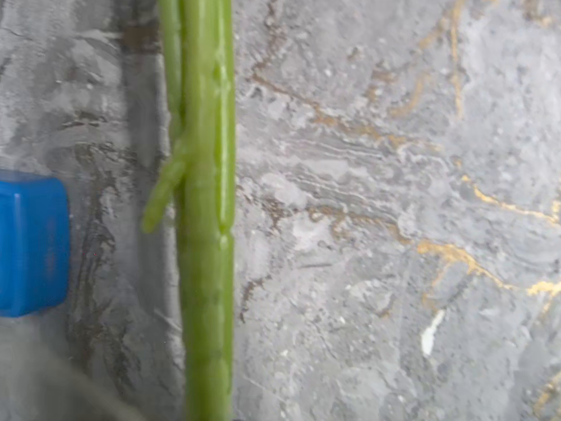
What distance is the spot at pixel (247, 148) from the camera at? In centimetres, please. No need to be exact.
~13 cm
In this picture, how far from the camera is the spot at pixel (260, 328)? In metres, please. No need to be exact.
~0.14 m
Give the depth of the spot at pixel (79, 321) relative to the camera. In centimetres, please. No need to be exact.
~15 cm
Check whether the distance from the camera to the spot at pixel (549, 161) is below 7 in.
yes
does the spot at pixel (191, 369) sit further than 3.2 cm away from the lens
yes
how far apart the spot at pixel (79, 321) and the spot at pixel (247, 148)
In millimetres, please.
~99 mm
